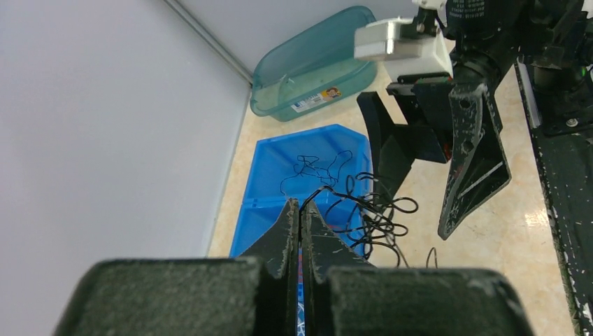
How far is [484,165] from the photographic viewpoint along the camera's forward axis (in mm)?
250

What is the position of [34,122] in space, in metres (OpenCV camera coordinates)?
(-0.485, -0.083, 0.542)

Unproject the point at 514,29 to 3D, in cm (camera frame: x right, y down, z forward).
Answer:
(19.9, -12.9, 27.9)

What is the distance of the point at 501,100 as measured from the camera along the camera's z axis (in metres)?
0.54

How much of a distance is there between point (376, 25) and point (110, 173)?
63.1 centimetres

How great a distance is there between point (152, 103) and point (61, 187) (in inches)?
10.86

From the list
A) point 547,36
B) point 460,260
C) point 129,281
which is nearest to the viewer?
point 129,281

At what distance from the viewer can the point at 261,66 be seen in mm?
910

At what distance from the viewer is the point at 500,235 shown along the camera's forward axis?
0.46m

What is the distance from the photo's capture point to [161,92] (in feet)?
2.50

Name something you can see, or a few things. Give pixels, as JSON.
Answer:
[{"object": "black wire", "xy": [338, 194]}]

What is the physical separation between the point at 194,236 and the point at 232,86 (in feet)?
1.59

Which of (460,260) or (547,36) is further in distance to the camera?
(460,260)

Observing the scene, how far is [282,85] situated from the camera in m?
0.92

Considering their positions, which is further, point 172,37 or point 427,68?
point 172,37

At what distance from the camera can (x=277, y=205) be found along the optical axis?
0.57 m

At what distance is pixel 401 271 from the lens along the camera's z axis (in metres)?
0.03

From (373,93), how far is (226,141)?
0.71 meters
